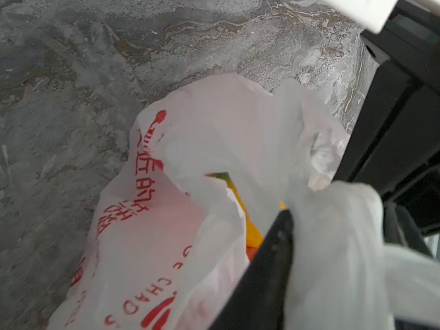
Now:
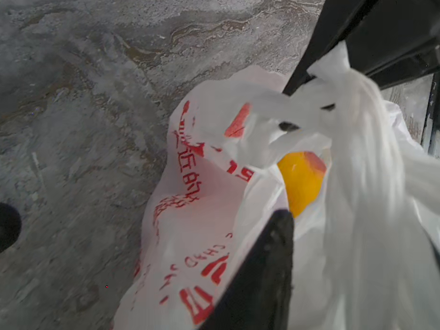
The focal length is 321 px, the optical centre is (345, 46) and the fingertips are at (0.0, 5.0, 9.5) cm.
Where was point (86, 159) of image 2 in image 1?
[62, 156]
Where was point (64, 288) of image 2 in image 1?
[25, 298]
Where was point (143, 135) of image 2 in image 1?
[126, 135]
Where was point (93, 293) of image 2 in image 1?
[56, 305]
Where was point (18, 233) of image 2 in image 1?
out of view
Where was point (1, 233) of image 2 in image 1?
out of view
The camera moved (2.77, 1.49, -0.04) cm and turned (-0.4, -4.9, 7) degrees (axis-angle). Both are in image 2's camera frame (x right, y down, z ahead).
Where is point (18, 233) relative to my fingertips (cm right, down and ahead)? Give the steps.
Match in image 1: out of view, so can't triangulate
Depth by eye ≈ 20.8 cm
Right of the camera ≈ -21.2 cm
Down from the camera ≈ 11.5 cm
From the fingertips = (right, down, depth) - fingertips = (-21.2, 11.5, 20.8) - (0.0, 5.0, 9.5) = (-21.2, 6.5, 11.3) cm
Between the fingers? no
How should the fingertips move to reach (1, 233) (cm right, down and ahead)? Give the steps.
Match in image 1: out of view, so can't triangulate
Depth by eye ≈ 19.7 cm
Right of the camera ≈ -21.2 cm
Down from the camera ≈ 10.9 cm
From the fingertips = (right, down, depth) - fingertips = (-21.2, 10.9, 19.7) - (0.0, 5.0, 9.5) = (-21.2, 5.9, 10.2) cm
Between the fingers? no
